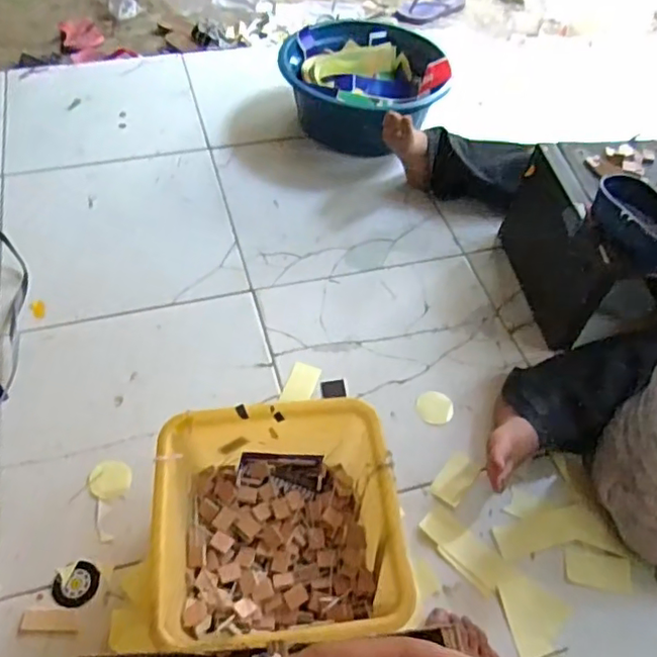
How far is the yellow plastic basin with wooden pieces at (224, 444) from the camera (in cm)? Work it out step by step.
Opposite edges: (149, 541), (406, 541)
True size ~ 31.0 cm
Size in the image = 406 - 149 = 257 px
Focal length ~ 610 px
Distance = focal length * true size / size in the image = 610 * 31.0 / 257 = 73.6 cm
